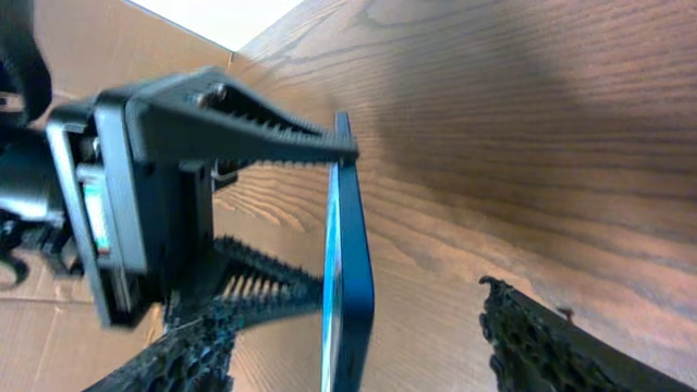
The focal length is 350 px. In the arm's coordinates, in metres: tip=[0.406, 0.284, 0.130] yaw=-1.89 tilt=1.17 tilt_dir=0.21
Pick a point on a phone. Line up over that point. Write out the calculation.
Phone: at (349, 261)
Where the gripper would land: (559, 351)
Offset right in the image ≈ 0.016 m (as if seen from straight overhead; perspective puts the point's pixel left of the landing spot)
Offset up in the image ≈ 0.011 m
Image right, in the arm's axes = (cos(yaw), sin(yaw)) = (cos(-1.89), sin(-1.89)) = (-0.314, -0.949)
Image up, in the arm's axes = (-sin(yaw), cos(yaw)) = (0.949, -0.314)
Move = offset right * image right + offset up * image up = 0.016 * (-0.314, -0.949) + 0.011 * (0.949, -0.314) = (0.005, -0.019) m
Goal = tip + move = (0.406, 0.284) + (0.005, -0.019) = (0.411, 0.265) m
Distance to move = sqrt(0.005^2 + (-0.019)^2) = 0.01965 m
Lined up before the move (within 0.02 m)? 0.01965 < 0.02, so yes
